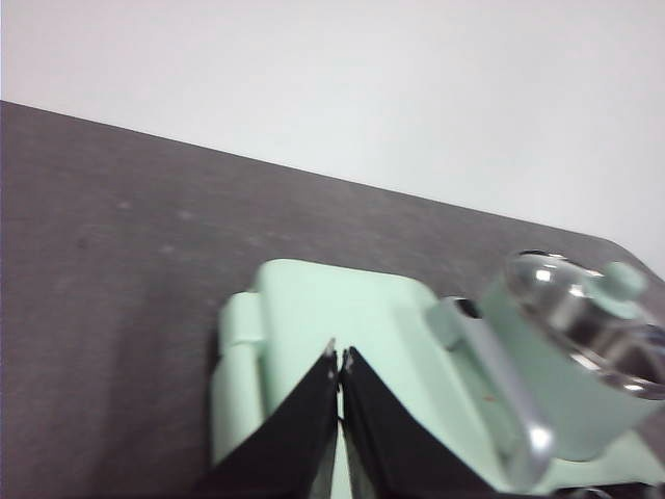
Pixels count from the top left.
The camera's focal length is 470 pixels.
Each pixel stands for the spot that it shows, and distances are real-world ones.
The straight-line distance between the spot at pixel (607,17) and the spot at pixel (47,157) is 81.7 cm.
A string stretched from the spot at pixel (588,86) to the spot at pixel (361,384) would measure 88.1 cm.
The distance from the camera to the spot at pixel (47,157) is 52.8 cm.
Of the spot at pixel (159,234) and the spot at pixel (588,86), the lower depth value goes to the spot at pixel (159,234).
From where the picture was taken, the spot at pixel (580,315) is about 39.1 cm away.
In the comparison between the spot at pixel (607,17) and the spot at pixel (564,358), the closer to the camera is the spot at pixel (564,358).
